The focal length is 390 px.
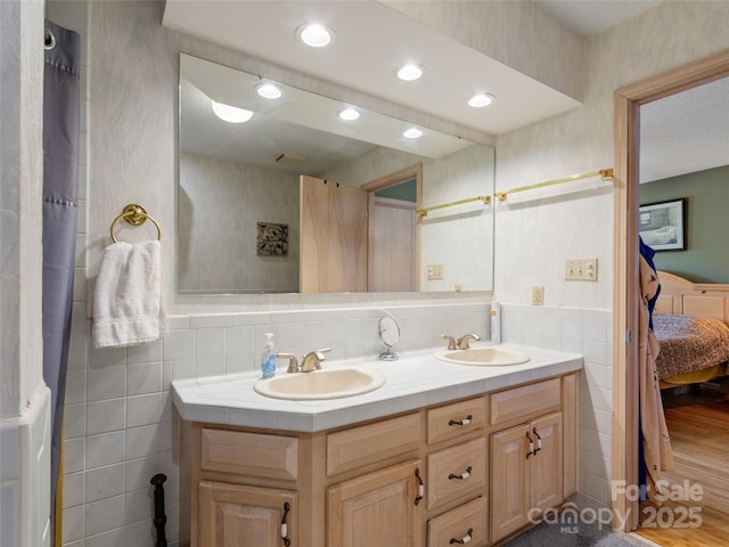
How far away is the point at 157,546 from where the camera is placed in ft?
4.46

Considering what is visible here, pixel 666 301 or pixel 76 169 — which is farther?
pixel 666 301

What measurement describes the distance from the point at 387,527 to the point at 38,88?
1.44m

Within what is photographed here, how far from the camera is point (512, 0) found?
1746 mm

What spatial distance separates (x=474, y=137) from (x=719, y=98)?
1.79m

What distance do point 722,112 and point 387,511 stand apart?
141 inches

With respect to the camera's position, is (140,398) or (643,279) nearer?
(140,398)

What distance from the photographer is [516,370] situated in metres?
1.66

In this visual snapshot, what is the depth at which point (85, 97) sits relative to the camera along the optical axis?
4.33 feet

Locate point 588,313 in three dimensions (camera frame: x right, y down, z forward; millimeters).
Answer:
(1130, 204, 1960)

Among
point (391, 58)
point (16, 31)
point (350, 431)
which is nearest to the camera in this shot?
point (16, 31)

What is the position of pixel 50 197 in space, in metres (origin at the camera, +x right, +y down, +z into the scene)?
(-0.95, -0.23, 1.17)

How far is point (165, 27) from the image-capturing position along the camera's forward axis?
4.79ft

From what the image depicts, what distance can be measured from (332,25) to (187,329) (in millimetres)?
1260

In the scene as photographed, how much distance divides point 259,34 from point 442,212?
4.25ft

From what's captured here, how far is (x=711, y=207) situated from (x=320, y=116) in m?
4.99

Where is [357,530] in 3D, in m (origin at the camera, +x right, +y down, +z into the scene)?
(-0.02, 0.82, 1.23)

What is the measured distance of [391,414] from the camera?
131 cm

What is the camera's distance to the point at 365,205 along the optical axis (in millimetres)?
1981

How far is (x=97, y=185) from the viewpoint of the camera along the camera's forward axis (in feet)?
4.40

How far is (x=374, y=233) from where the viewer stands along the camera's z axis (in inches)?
80.2

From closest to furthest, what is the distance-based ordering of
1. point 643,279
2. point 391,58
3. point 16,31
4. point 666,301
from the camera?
1. point 16,31
2. point 391,58
3. point 643,279
4. point 666,301

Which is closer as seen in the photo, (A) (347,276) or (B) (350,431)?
(B) (350,431)
